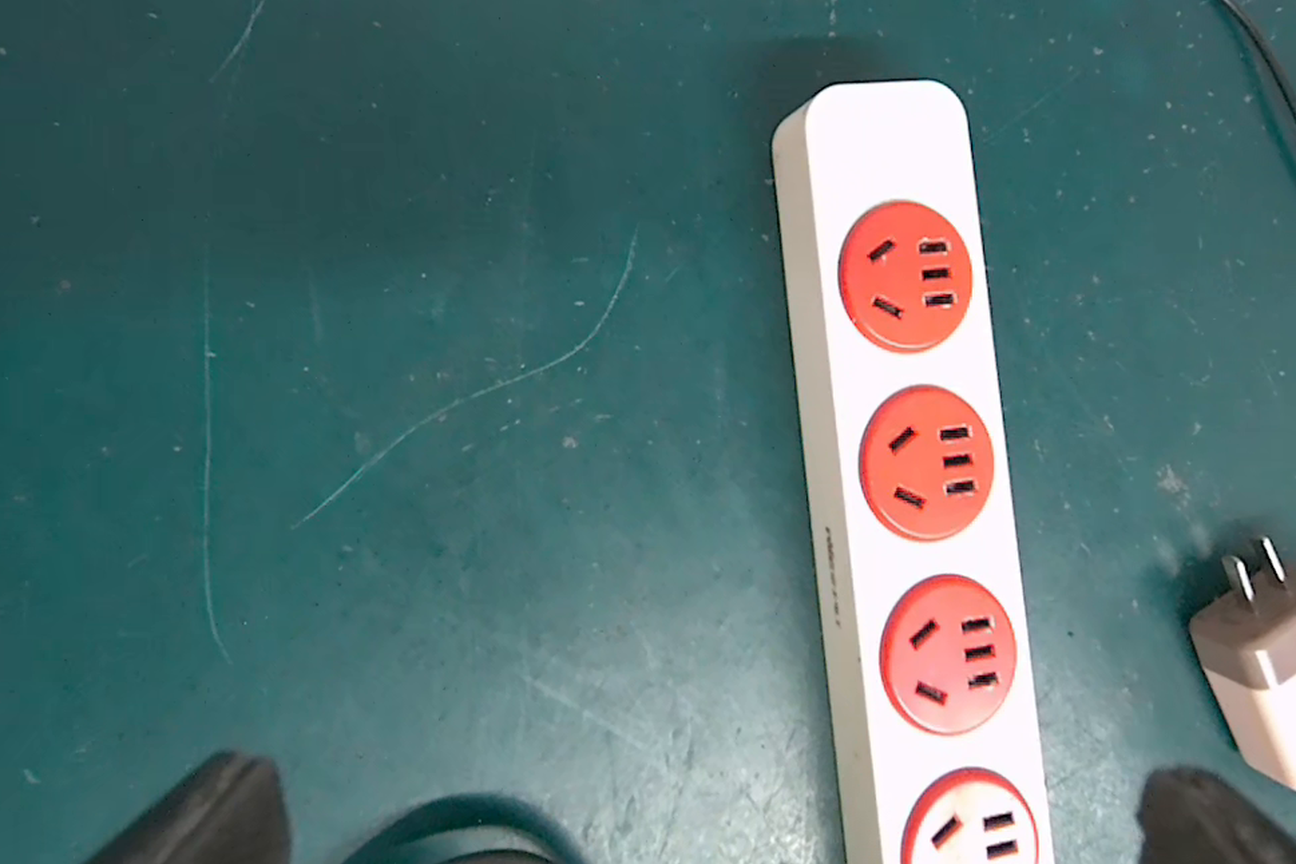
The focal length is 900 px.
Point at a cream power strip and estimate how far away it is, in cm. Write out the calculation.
Pixel: (882, 248)
Endpoints: (823, 621), (1023, 599)
Size in the image = √((1023 − 823)² + (621 − 599)²) = 201 px
Actual size ≈ 5.1 cm
Depth = focal length × actual size / size in the image = 900 × 5.1 / 201 = 22.8 cm
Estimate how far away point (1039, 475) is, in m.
0.262
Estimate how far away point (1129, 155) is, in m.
0.276
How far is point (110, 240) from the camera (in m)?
0.214
